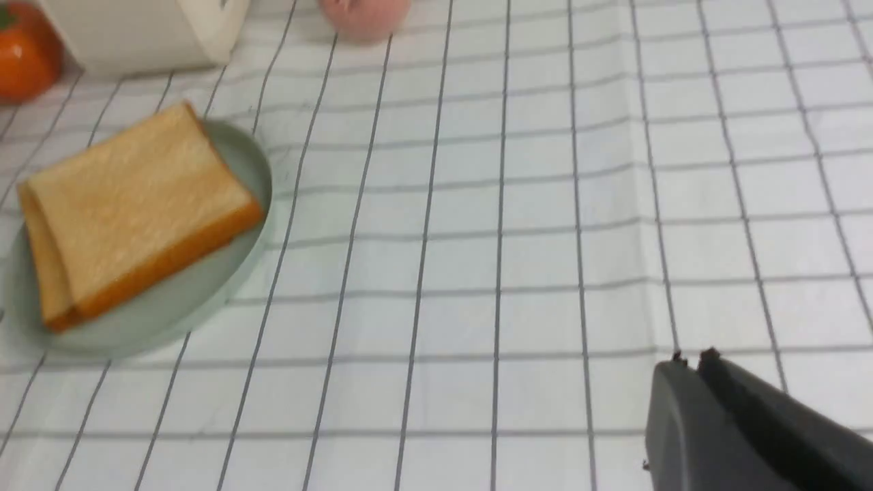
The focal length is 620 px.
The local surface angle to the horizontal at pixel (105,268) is 12 degrees.
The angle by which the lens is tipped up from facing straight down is 36 degrees.
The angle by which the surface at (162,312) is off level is 2 degrees.
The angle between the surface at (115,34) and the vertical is 4 degrees.
